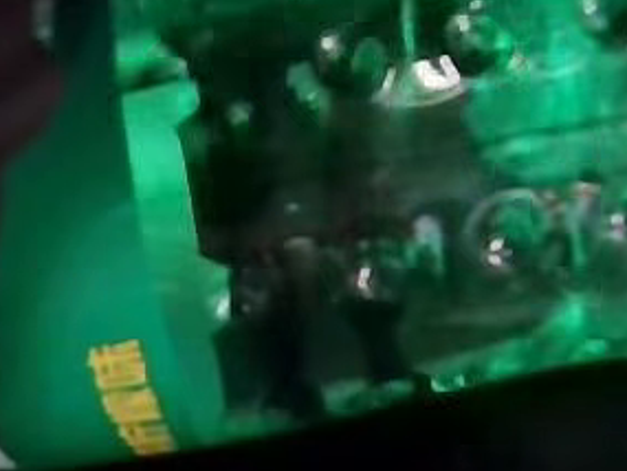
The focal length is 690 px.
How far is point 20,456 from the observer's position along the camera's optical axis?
0.292 feet

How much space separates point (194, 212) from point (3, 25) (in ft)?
0.116

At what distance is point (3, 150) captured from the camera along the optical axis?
0.185ft

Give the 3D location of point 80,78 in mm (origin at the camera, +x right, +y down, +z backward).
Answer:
(-27, -19, -79)

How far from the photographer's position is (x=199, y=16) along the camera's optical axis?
82 mm

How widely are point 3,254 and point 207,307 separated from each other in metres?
0.026

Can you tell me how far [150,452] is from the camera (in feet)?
0.315

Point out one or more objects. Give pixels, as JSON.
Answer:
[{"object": "green snack bag", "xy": [465, 210]}]

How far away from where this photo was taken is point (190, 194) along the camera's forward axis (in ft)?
0.271

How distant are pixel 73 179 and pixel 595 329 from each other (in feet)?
0.226

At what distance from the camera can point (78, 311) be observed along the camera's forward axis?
0.082 meters

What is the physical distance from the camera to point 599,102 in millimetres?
90

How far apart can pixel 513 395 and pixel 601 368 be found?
1.3 centimetres

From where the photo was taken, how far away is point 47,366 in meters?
0.084

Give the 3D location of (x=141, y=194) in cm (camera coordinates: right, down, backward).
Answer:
(-2.0, -0.5, -8.1)
